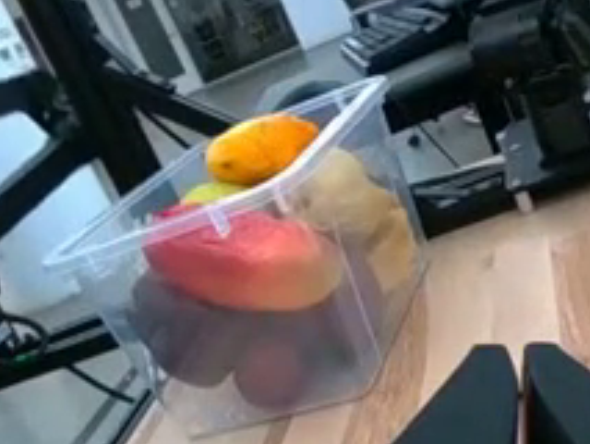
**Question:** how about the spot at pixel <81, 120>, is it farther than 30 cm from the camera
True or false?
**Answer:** True.

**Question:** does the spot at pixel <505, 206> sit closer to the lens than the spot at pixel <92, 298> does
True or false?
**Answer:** False.

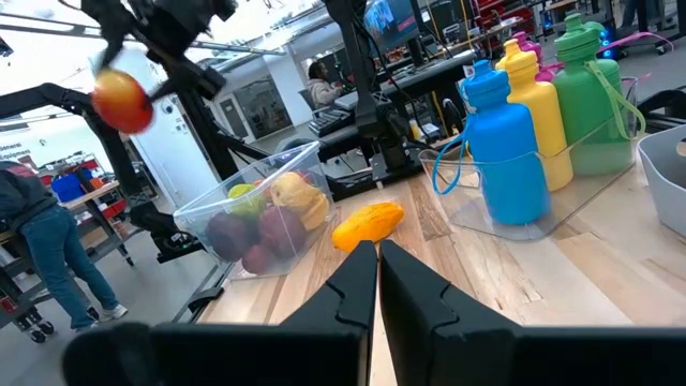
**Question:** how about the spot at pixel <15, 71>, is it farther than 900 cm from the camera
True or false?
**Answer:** False.

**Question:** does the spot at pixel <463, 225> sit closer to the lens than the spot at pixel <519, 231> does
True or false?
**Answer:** False.

